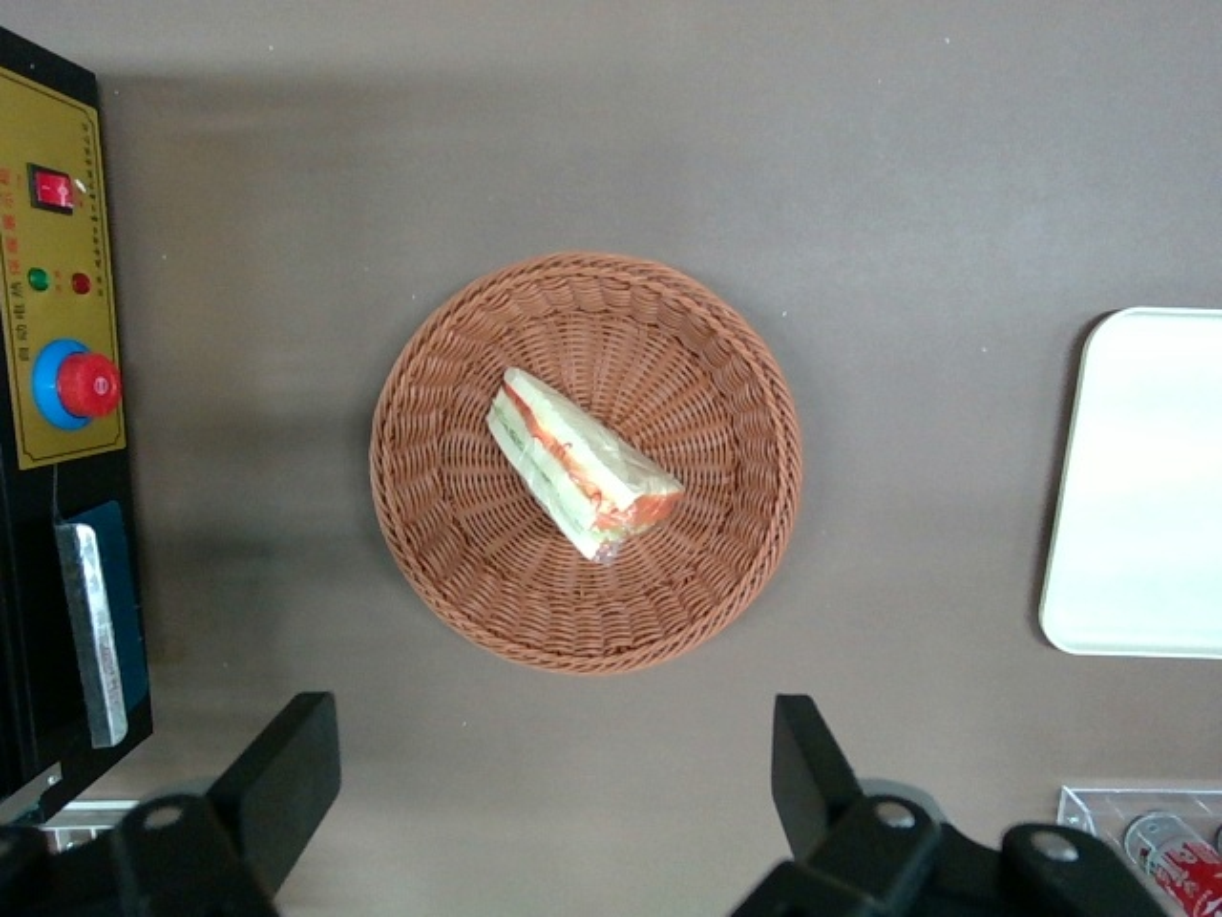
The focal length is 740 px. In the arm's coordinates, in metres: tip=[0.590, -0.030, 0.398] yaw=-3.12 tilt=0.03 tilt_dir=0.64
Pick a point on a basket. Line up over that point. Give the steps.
Basket: at (440, 556)
Spot straight below the gripper: (605, 467)
Error right in the image ≈ -0.126 m
Error up in the image ≈ -0.080 m
Image right, in the arm's axes = (cos(yaw), sin(yaw)) = (cos(-3.12), sin(-3.12)) = (-1.000, -0.022)
Image up, in the arm's axes = (-sin(yaw), cos(yaw)) = (0.022, -1.000)
Move = error right × image right + error up × image up = -0.126 × (-1.000, -0.022) + (-0.080) × (0.022, -1.000) = (0.124, 0.083) m
Goal = tip + move = (0.590, -0.030) + (0.124, 0.083) = (0.714, 0.053) m
Length of the move = √(0.124² + 0.083²) = 0.149 m
Lined up already (within 0.02 m)? 0.149 ≥ 0.02, so no
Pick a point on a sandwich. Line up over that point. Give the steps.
Sandwich: at (579, 467)
Spot straight below the gripper: (605, 467)
Error right in the image ≈ -0.017 m
Error up in the image ≈ -0.001 m
Image right, in the arm's axes = (cos(yaw), sin(yaw)) = (cos(-3.12), sin(-3.12)) = (-1.000, -0.022)
Image up, in the arm's axes = (-sin(yaw), cos(yaw)) = (0.022, -1.000)
Move = error right × image right + error up × image up = -0.017 × (-1.000, -0.022) + (-0.001) × (0.022, -1.000) = (0.017, 0.001) m
Goal = tip + move = (0.590, -0.030) + (0.017, 0.001) = (0.607, -0.029) m
Length of the move = √(0.017² + 0.001²) = 0.017 m
Lined up already (within 0.02 m)? 0.017 < 0.02, so yes
